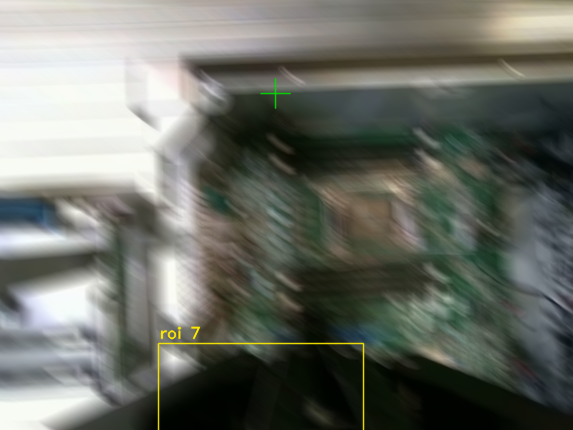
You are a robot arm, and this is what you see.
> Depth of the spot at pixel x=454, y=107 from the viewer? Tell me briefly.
Estimated at 299 millimeters.
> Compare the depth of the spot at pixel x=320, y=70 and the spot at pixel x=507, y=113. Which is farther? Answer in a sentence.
The spot at pixel x=507, y=113, it's more distant.
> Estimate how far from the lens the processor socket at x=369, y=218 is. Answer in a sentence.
It's about 363 millimeters away.
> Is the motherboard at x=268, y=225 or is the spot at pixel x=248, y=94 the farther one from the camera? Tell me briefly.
The motherboard at x=268, y=225, by depth.
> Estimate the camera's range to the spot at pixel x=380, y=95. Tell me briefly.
Roughly 255 millimeters from the viewpoint.
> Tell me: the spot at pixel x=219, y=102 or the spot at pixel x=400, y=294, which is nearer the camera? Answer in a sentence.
Pretty sure it's the spot at pixel x=219, y=102.
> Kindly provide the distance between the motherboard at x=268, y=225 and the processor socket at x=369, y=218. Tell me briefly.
Somewhere around 104 millimeters.
